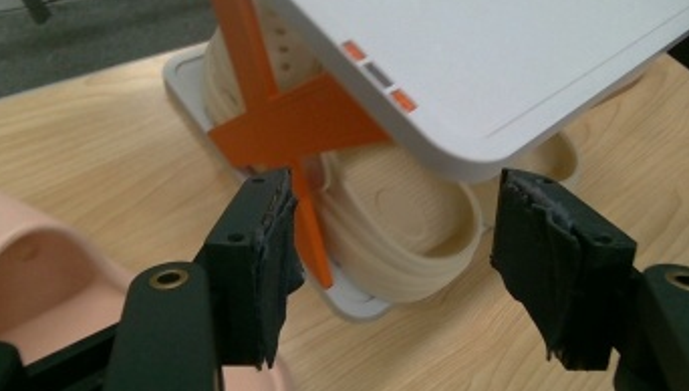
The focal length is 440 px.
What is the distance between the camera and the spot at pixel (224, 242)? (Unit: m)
0.075 m

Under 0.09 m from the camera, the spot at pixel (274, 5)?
no

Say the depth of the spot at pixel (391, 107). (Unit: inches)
5.6 in

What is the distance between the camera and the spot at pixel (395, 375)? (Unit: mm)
263 mm

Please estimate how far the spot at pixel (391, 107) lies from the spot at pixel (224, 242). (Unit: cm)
8.6 cm

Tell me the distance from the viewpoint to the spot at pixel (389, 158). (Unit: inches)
11.7 in

